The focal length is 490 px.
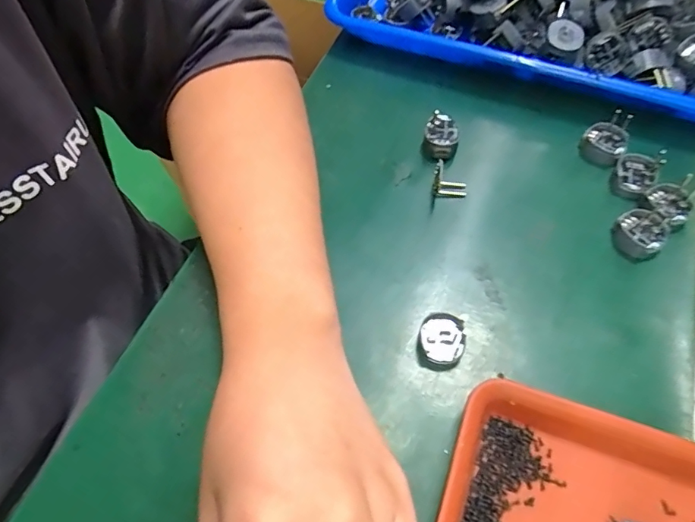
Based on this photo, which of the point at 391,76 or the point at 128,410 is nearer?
the point at 128,410

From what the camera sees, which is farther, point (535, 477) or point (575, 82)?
point (575, 82)

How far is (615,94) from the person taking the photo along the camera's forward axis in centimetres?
34.8

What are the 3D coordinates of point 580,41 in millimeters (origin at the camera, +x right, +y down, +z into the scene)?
(172, -162, 358)

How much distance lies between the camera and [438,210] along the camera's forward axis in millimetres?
334

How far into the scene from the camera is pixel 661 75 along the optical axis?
13.71 inches

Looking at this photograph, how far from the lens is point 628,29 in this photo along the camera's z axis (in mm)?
350

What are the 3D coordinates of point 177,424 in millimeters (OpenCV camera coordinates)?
(-88, 85, 253)

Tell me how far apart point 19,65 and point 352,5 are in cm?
28.6

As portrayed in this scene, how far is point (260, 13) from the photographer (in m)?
0.311

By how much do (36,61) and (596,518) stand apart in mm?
324

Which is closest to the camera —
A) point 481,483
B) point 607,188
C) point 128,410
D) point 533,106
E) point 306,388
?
point 306,388

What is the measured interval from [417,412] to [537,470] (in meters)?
0.062

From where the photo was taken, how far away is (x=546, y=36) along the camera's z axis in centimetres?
35.7

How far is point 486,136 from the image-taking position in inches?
14.63

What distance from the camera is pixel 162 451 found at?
24.8 cm

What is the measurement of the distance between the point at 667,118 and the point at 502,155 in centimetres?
11.6

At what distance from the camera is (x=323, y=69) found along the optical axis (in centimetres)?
43.2

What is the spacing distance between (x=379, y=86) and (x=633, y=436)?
0.314 m

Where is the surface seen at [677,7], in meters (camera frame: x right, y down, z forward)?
(0.242, -0.185, 0.356)

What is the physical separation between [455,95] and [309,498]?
0.319m

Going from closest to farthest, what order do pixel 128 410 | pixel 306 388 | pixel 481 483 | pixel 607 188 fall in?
pixel 306 388 < pixel 481 483 < pixel 128 410 < pixel 607 188

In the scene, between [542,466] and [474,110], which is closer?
[542,466]
